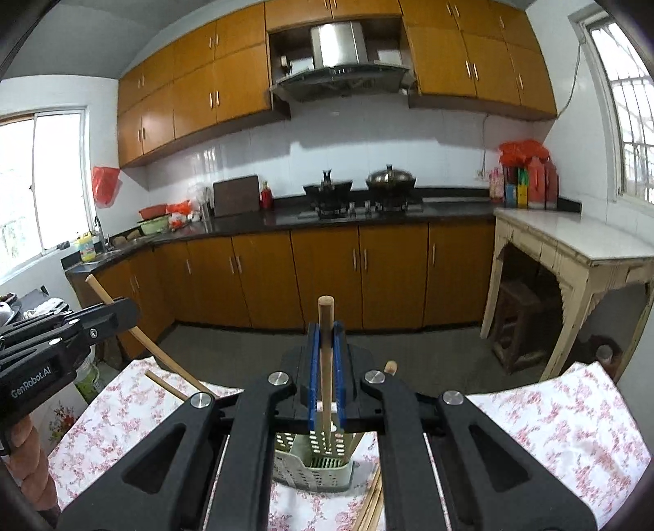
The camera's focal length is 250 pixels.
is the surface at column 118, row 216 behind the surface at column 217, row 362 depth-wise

Yes

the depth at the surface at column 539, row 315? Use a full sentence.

The distance between the lens and the surface at column 539, row 315 is 93 centimetres.

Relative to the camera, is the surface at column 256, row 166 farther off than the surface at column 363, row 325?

Yes

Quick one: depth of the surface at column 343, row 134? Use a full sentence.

Seen from the camera, the surface at column 343, row 134 lies at a depth of 167 centimetres.

